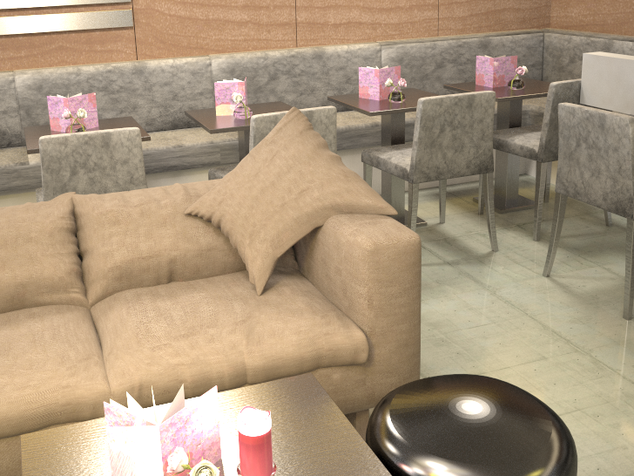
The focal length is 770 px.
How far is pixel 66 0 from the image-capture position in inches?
156

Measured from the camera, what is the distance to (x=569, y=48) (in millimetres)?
4788

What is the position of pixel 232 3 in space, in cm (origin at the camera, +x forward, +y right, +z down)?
(432, -49, -135)

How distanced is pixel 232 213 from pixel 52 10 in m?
2.34

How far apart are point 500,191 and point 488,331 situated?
5.07 ft

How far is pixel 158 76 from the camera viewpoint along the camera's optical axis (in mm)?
4119

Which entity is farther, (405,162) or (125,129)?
(405,162)

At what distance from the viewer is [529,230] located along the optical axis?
3.93 meters

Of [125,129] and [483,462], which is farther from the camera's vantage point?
[125,129]

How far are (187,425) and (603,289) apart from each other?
7.54ft

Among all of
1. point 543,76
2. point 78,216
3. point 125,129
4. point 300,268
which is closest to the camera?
point 78,216

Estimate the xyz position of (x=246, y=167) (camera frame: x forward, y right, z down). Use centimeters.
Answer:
(231, -21, -21)

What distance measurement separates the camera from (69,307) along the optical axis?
7.39ft

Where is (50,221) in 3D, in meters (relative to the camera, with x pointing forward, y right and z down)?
(2.26, -0.80, -0.05)

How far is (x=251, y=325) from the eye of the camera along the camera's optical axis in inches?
82.8

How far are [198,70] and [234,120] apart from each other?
2.89 ft

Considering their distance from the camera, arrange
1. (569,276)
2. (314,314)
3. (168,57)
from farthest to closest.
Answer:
(168,57) → (569,276) → (314,314)

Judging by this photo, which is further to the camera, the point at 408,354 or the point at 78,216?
the point at 78,216

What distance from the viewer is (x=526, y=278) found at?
11.1 feet

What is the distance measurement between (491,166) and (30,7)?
98.4 inches

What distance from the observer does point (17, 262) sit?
86.0 inches

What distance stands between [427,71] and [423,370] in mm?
2557

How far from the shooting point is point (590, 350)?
278 centimetres
